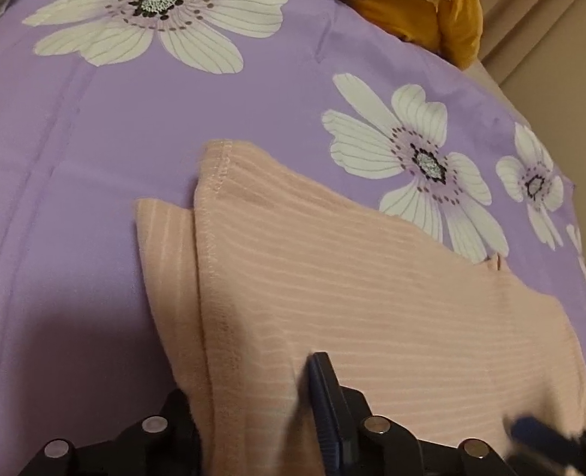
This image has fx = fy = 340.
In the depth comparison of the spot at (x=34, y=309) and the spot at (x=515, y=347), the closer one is the spot at (x=34, y=309).
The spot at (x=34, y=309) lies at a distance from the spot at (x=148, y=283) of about 5 centimeters.
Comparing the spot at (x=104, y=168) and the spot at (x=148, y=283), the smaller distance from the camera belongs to the spot at (x=148, y=283).
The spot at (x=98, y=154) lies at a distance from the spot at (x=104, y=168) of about 1 centimeter.
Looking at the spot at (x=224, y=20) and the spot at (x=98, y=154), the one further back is the spot at (x=224, y=20).
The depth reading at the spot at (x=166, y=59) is 22 centimeters.
